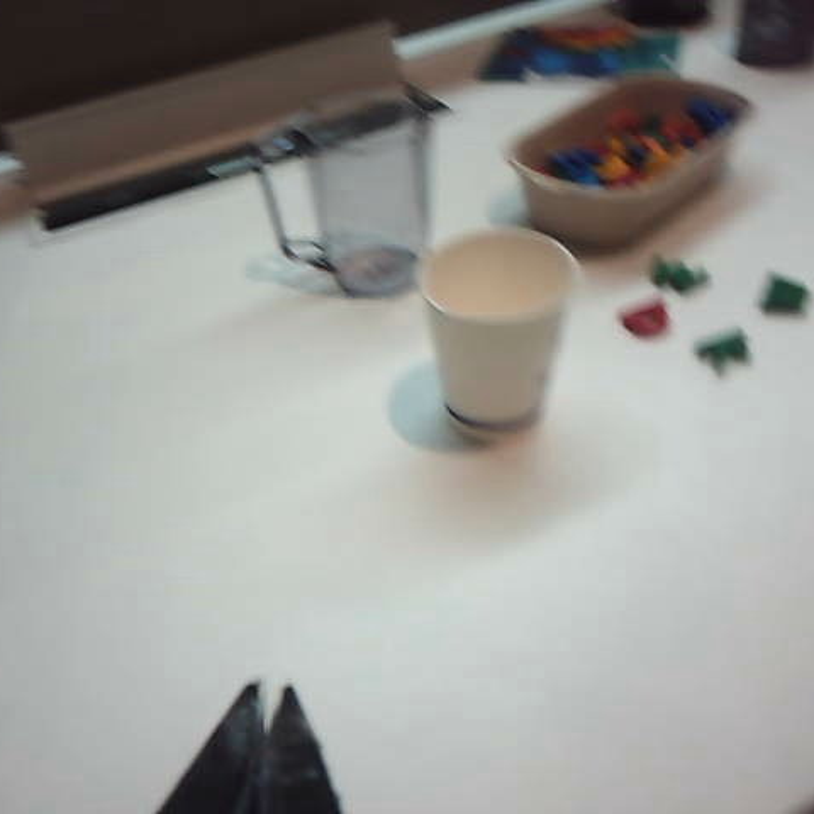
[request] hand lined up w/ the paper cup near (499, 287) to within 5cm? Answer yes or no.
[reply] no
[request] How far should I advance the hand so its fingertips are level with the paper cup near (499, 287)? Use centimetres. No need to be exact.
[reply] 31
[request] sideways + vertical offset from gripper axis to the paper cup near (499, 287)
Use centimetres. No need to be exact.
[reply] right: 9 / down: 6
